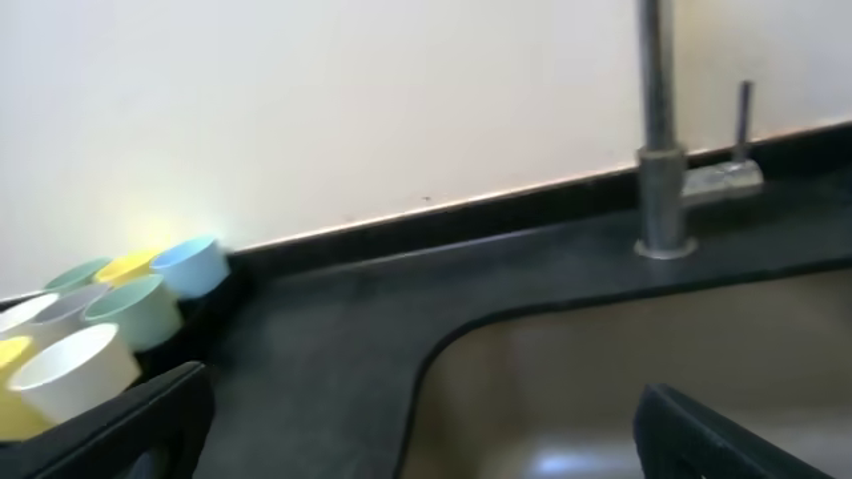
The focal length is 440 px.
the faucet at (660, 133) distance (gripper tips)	339 mm
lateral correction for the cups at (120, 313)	Left
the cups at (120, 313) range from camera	407 mm
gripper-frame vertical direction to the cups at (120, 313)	Down
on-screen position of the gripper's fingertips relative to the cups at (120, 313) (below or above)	Below
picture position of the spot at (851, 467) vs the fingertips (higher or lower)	Lower
